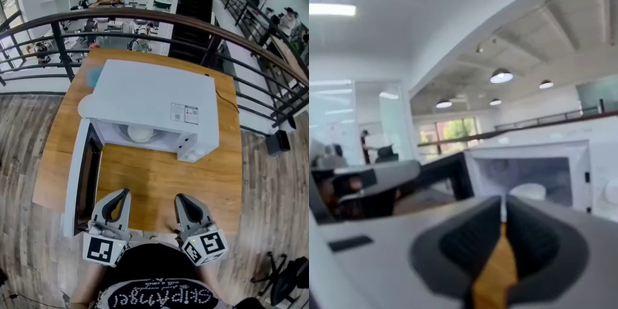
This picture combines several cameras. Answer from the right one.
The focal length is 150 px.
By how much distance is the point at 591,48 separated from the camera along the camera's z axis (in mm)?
2610

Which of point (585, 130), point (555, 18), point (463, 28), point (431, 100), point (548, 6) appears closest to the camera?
point (585, 130)

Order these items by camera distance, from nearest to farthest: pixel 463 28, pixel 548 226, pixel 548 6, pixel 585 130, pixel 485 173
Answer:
pixel 548 226 < pixel 585 130 < pixel 485 173 < pixel 463 28 < pixel 548 6

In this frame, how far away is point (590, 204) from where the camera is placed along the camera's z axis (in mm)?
212

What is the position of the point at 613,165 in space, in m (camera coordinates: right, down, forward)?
(0.214, 0.028, 0.143)

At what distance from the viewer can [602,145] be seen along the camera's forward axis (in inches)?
5.91

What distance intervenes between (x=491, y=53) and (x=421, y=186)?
465.5cm

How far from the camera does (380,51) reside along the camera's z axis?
251.1 centimetres

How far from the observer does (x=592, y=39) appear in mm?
2344

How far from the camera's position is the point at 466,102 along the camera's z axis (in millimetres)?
5503

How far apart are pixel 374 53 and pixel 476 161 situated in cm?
342.1

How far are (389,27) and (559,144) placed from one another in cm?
392.2

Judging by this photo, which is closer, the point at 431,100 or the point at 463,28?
the point at 463,28

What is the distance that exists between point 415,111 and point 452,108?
1368 millimetres

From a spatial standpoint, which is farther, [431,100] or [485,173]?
[431,100]

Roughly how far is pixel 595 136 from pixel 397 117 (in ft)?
11.284

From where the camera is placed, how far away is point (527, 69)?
452.2 cm

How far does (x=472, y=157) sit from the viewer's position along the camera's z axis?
0.441 meters

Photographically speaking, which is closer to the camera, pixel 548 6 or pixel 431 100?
pixel 548 6

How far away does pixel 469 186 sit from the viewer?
17.87 inches

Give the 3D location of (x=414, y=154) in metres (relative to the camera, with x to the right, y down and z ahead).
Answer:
(-1.021, 0.005, 3.125)

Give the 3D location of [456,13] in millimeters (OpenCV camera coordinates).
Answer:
(-215, -1797, 1384)

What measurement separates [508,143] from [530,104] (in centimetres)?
523.6
